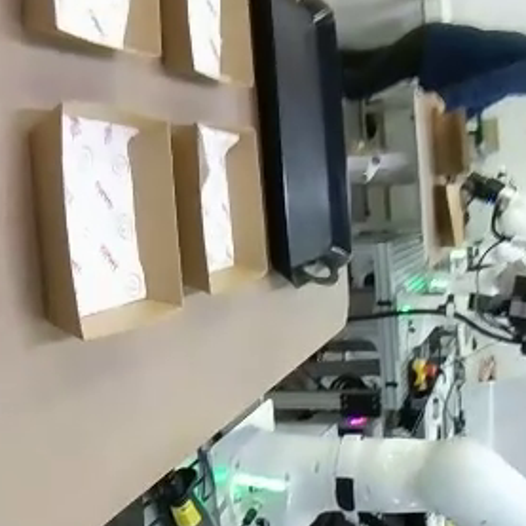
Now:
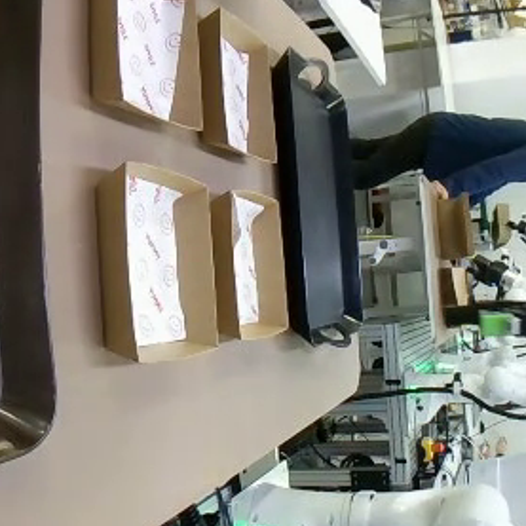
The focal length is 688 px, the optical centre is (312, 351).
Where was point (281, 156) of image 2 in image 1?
[260, 78]
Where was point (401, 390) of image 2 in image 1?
[393, 311]
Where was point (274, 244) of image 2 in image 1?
[250, 177]
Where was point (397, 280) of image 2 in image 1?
[391, 192]
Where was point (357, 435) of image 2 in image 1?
[348, 354]
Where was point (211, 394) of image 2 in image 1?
[179, 352]
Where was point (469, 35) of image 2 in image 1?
out of view
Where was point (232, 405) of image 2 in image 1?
[204, 361]
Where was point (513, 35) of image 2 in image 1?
out of view
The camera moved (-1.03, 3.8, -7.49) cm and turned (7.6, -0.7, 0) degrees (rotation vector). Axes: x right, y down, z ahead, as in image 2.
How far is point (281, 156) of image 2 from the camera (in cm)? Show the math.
Match in image 1: (260, 78)
Lens distortion: too large to triangulate
Depth by eye ~ 84.0 cm
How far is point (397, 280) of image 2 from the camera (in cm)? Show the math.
Match in image 1: (391, 192)
Lens distortion: small
Corrected for the turn = (391, 192) rotated by (-7.6, 0.7, 0) degrees = (398, 286)
Parallax in y = 286 - 280 = 6 px, too small to triangulate
Depth by eye ~ 269.7 cm
